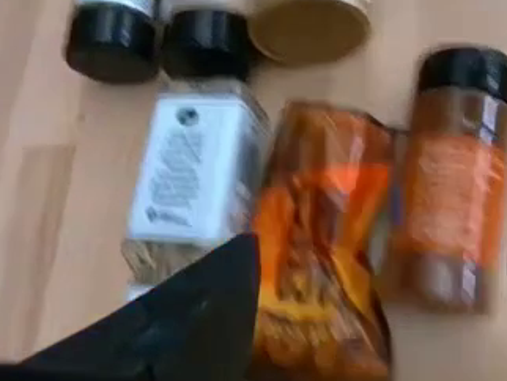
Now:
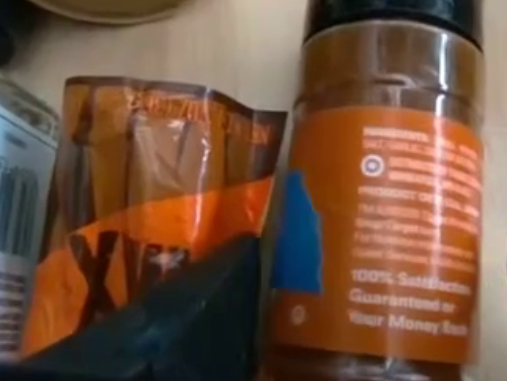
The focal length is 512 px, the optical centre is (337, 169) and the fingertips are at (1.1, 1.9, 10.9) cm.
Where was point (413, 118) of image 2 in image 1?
[469, 142]
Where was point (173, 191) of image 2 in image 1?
[343, 164]
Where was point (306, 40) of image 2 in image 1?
[416, 89]
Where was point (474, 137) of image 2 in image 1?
[503, 154]
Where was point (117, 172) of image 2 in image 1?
[315, 152]
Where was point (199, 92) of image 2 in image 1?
[360, 114]
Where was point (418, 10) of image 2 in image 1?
[480, 85]
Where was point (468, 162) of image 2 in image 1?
[497, 167]
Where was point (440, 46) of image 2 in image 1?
[489, 105]
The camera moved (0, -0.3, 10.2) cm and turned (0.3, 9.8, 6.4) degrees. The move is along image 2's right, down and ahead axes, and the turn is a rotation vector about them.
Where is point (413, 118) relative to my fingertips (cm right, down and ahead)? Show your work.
In image 1: (469, 142)
Lens distortion: small
Without the rotation = (469, 142) rotated by (-0.3, -9.8, -6.4) degrees = (375, 136)
Parallax in x = 375 − 413 = -38 px
Pixels from centre = 375 − 337 = 38 px
Depth = (focal length × move right − pixels from centre × move ahead) / parallax = (512 × 0 − 38 × 10.2) / (-38) = (0 − 387.6) / (-38) = -387.6 / (-38) = 10.2 cm
Right of the camera = (x − centre x) × depth / focal length = (413 − 337) × 10.2 / 512 = 1.5 cm
Down from the camera = (y − centre y) × depth / focal length = (118 − 169) × 10.2 / 512 = -1.0 cm
From the fingertips = (right, down, depth) − fingertips = (1.5, -1.0, 10.2) − (1.1, 1.9, 10.9) = (0.4, -2.9, -0.7) cm
Between the fingers? no
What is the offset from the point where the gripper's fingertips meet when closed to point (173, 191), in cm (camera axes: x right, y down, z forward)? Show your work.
In image 1: (343, 164)
Lens distortion: small
Without the rotation = (343, 164) rotated by (-0.3, -9.8, -6.4) degrees = (254, 171)
Parallax in x = 254 − 173 = 81 px
Pixels from centre = 254 − 337 = -83 px
Depth = (focal length × move right − pixels from centre × move ahead) / parallax = (512 × 0 − (-83) × 10.2) / 81 = (0 − (-846.6)) / 81 = 846.6 / 81 = 10.5 cm
Right of the camera = (x − centre x) × depth / focal length = (173 − 337) × 10.5 / 512 = -3.4 cm
Down from the camera = (y − centre y) × depth / focal length = (191 − 169) × 10.5 / 512 = 0.5 cm
From the fingertips = (right, down, depth) − fingertips = (-3.4, 0.5, 10.5) − (1.1, 1.9, 10.9) = (-4.5, -1.4, -0.4) cm
Between the fingers? maybe
